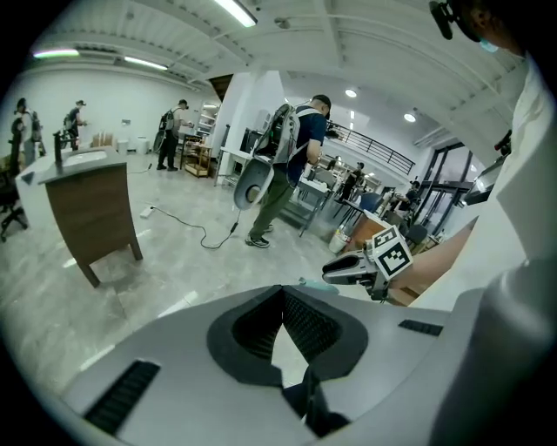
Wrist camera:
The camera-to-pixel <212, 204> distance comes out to 1.84 m.
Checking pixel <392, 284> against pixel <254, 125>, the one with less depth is pixel <392, 284>.
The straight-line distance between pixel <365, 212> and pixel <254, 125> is 3.93 m.
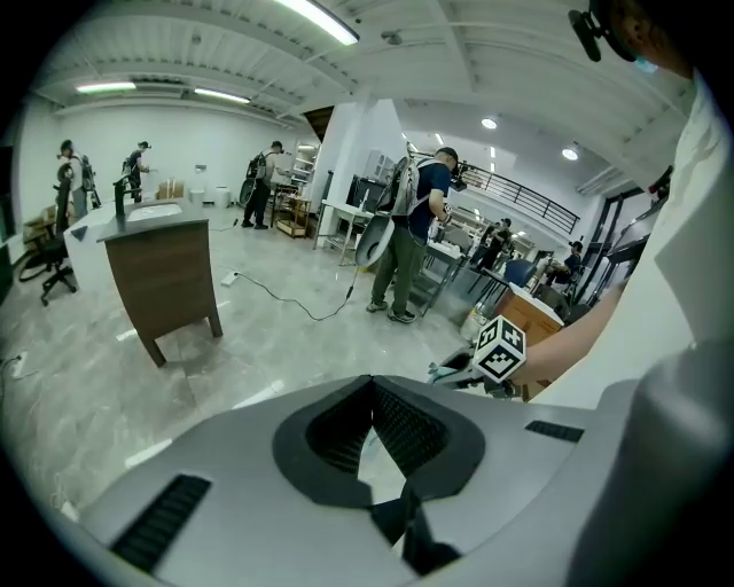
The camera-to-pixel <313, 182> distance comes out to 2.96 m.
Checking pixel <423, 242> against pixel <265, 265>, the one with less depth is pixel <423, 242>.
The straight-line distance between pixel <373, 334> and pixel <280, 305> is 0.82 m.
